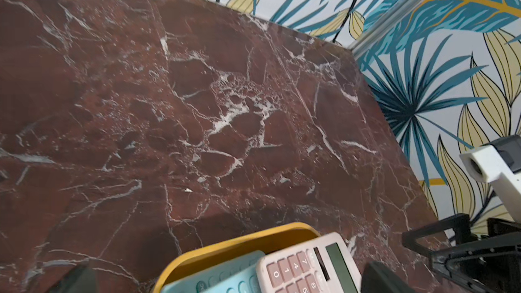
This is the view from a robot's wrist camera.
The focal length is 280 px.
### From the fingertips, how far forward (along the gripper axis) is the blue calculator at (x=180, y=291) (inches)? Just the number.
3.9

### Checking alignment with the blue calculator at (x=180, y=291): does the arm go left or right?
left

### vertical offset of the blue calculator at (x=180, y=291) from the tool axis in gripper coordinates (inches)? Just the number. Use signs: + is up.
-6.4

